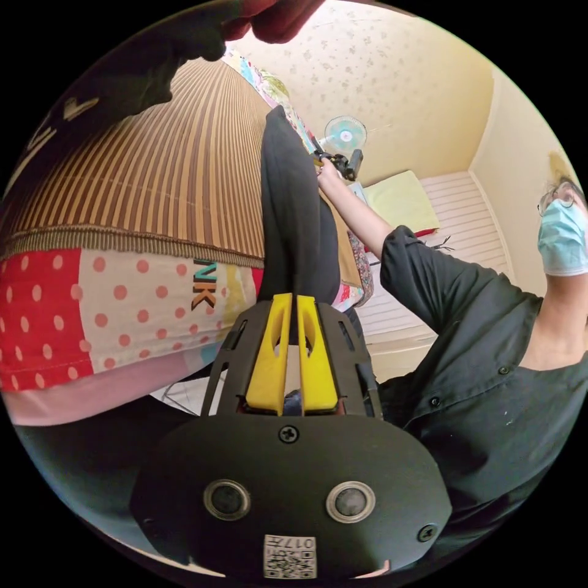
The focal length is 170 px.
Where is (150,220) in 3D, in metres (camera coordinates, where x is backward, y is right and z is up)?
(-0.108, -0.128, 0.070)

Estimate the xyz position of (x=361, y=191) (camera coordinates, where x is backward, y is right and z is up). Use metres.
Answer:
(-2.252, 1.009, 1.684)

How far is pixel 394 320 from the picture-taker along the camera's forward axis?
2.744 m

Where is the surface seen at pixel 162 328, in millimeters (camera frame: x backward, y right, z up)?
(-130, -123, -26)

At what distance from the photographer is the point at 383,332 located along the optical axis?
9.264 feet

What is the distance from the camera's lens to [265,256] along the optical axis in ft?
0.827

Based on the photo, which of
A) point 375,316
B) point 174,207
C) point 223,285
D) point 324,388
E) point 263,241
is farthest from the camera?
point 375,316

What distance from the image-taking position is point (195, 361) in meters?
0.204

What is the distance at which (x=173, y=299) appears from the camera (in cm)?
13.4

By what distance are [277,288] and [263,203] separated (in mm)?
156

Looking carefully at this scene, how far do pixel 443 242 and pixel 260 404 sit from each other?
11.165 feet

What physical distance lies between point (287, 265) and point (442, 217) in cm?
338.2

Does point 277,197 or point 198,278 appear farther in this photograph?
point 277,197

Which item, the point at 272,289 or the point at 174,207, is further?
the point at 272,289

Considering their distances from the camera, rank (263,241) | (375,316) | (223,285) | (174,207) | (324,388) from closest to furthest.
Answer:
1. (324,388)
2. (174,207)
3. (223,285)
4. (263,241)
5. (375,316)

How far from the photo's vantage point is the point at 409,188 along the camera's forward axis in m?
2.036

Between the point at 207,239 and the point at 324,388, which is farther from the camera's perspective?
the point at 207,239

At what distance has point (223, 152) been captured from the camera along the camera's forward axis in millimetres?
207

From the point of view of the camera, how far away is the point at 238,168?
0.768 feet

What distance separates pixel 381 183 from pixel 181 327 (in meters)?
3.180

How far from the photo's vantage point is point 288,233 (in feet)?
0.833

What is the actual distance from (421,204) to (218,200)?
10.048 feet

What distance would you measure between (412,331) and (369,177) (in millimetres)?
2615
